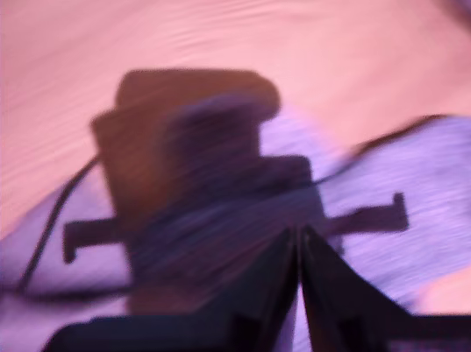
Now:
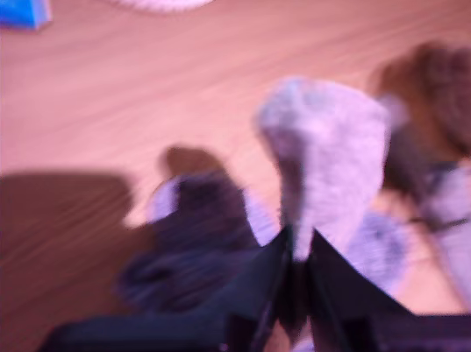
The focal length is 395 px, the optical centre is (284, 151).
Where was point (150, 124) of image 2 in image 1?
[155, 39]
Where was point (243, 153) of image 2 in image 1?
[282, 60]
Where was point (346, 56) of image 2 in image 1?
out of view
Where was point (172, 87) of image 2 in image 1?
out of view
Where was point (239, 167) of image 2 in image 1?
[278, 80]
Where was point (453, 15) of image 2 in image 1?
out of view
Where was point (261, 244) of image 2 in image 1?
[318, 180]
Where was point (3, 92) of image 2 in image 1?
out of view
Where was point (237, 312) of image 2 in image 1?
on the gripper
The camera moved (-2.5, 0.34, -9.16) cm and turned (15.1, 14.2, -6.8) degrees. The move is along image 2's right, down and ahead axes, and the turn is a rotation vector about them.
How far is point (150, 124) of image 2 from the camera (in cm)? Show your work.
In image 1: (155, 39)
Lens distortion: small
With the camera's turn undone = (155, 39) rotated by (-15.1, -14.2, 6.8) degrees = (53, 118)
Disparity in x = 53 - 150 = -97 px
Pixels from centre = 53 - 284 = -231 px
Depth = (focal length · move right - pixels from centre · move ahead) / disparity = (395 · (-2.5) - (-231) · (-9.16)) / (-97) = (-987.5 - 2115.96) / (-97) = -3103.46 / (-97) = 32.0 cm
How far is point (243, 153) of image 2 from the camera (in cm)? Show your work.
In image 1: (282, 60)
Lens distortion: small
With the camera's turn undone = (282, 60) rotated by (-15.1, -14.2, 6.8) degrees = (188, 159)
Disparity in x = 188 - 243 = -55 px
Pixels from centre = 188 - 284 = -96 px
Depth = (focal length · move right - pixels from centre · move ahead) / disparity = (395 · (-2.5) - (-96) · (-9.16)) / (-55) = (-987.5 - 879.36) / (-55) = -1866.86 / (-55) = 33.9 cm
